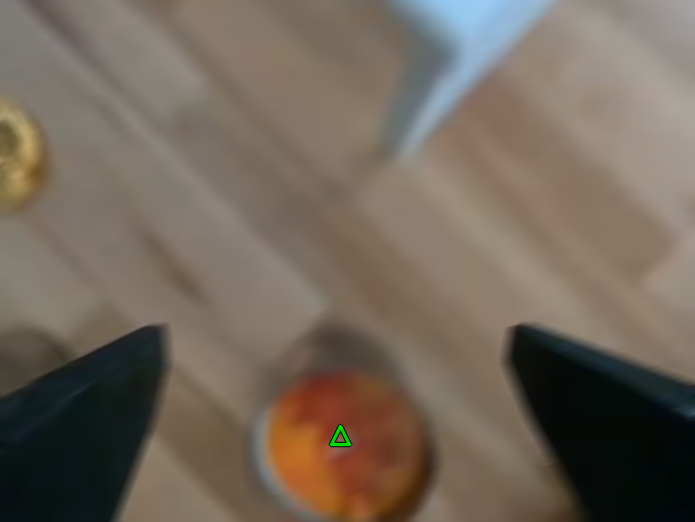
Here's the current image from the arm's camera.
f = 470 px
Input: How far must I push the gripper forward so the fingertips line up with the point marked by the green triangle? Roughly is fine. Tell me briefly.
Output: Approximately 7 cm.
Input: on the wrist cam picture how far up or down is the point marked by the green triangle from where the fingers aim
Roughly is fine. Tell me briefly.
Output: It's 9 cm down.
